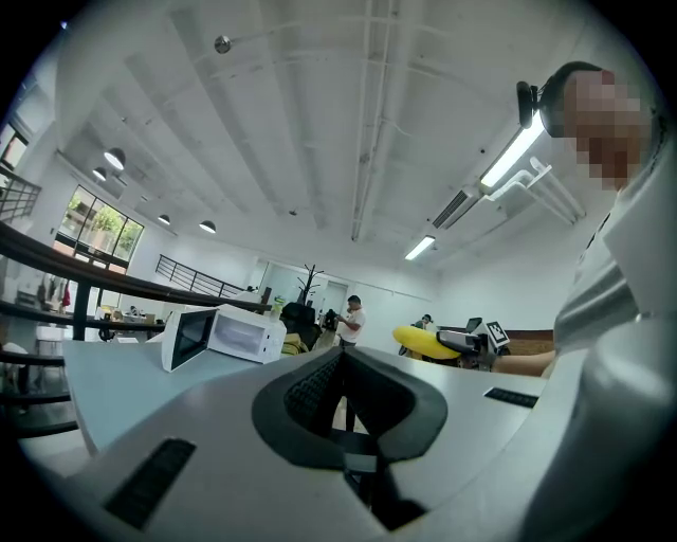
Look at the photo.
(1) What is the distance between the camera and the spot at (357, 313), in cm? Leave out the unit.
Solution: 243.9
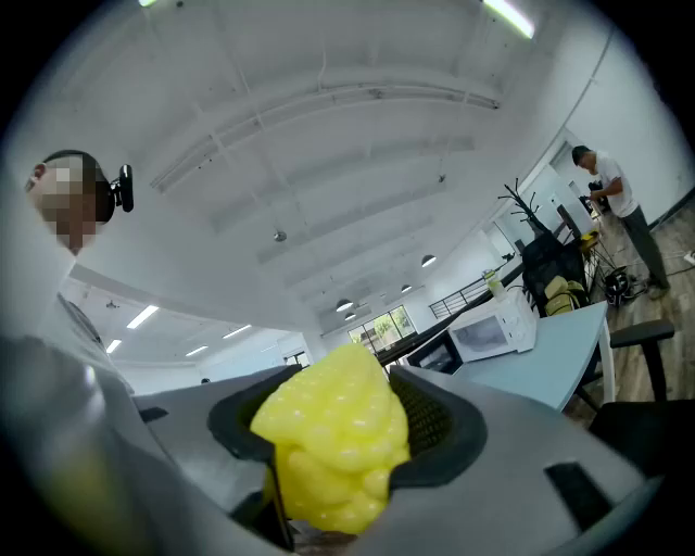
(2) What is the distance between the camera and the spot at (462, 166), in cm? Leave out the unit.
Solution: 316.2
